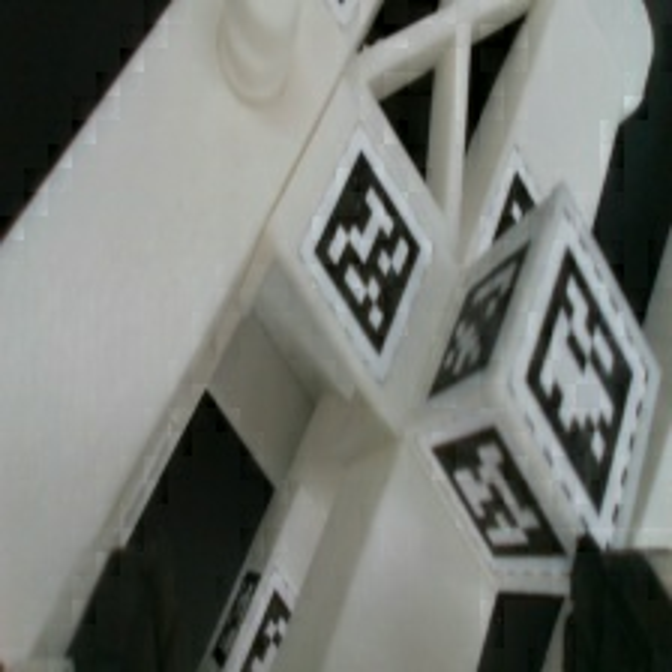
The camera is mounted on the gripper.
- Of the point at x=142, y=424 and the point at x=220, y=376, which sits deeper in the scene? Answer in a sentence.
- The farther one is the point at x=220, y=376.
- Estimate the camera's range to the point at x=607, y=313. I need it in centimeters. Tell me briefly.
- Close to 10.0 cm.
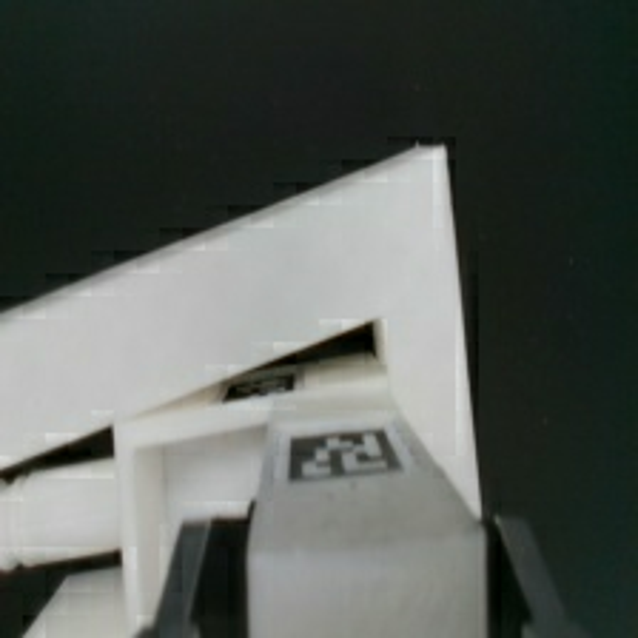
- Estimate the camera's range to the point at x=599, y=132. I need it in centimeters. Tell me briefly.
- Close to 14.2 cm.
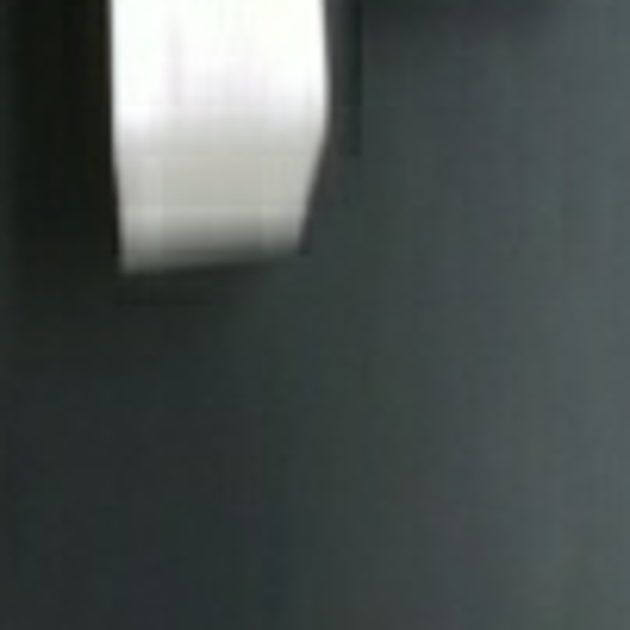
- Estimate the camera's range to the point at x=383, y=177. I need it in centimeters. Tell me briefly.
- Close to 17.3 cm.
